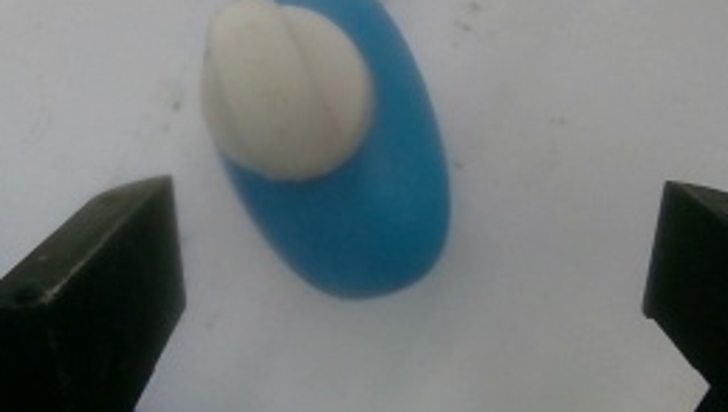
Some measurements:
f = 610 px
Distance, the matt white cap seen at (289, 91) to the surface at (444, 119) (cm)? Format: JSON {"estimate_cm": 20}
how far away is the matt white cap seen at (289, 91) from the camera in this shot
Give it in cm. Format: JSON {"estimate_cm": 11}
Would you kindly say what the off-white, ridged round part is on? The smooth blue object
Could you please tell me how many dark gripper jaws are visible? Two
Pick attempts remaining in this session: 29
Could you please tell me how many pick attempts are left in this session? 29 pick attempts
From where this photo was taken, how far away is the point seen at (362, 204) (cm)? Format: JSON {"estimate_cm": 13}
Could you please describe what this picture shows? A smooth, rounded blue object with an off-white, ridged round part on it sits on a pale, slightly speckled surface, with dark gripper jaws at the left and right edges.
